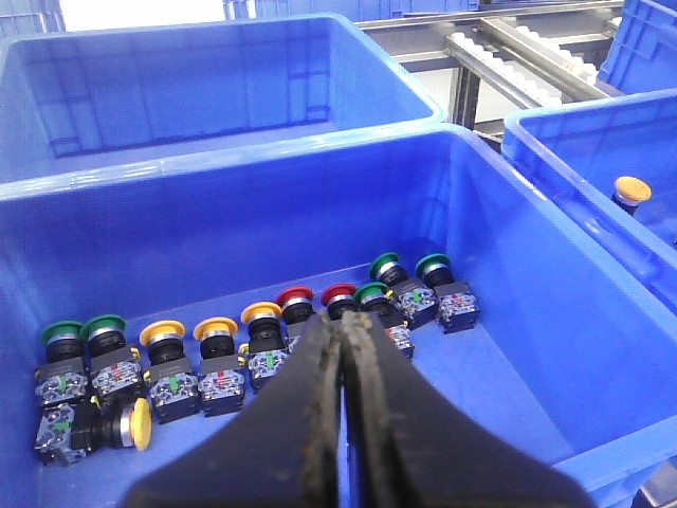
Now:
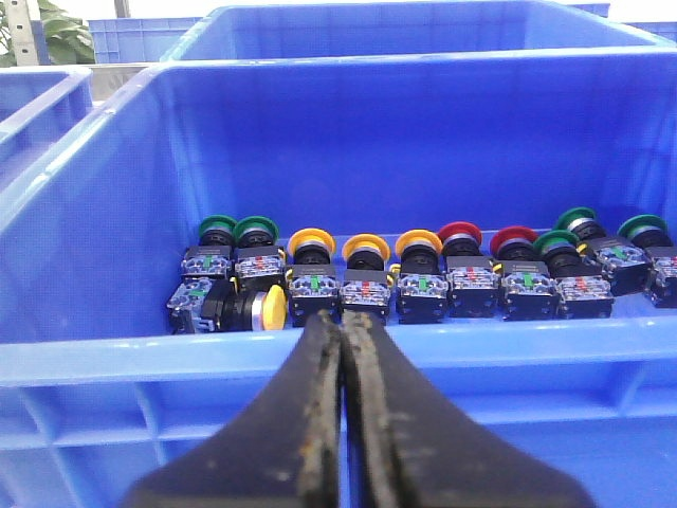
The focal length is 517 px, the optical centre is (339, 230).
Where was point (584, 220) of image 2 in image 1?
[390, 265]
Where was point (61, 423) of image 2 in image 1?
out of view
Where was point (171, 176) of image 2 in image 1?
[5, 310]
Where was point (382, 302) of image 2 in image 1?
[238, 390]
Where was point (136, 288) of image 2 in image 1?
[5, 456]
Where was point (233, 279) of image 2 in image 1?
[94, 399]
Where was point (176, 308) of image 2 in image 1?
[43, 446]
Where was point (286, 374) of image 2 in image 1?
on the gripper
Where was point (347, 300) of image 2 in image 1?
[206, 396]
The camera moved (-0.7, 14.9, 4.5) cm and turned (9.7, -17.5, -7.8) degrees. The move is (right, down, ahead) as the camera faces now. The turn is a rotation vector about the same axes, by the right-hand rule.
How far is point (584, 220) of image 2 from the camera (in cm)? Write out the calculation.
Match in image 1: (390, 265)
Lens distortion: small
With the camera's turn undone = (390, 265) rotated by (-9.7, 17.5, 7.8) degrees = (551, 381)
Disparity in y = 381 - 220 = 161 px
Pixels from centre = 381 - 230 = 151 px
Depth = (focal length * move down - pixels from centre * move ahead) / disparity = (517 * 14.9 - 151 * 4.5) / 161 = (7703.3 - 679.5) / 161 = 7023.8 / 161 = 43.6 cm
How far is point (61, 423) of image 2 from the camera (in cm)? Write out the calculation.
Match in image 1: out of view, so can't triangulate
Depth: about 15.0 cm
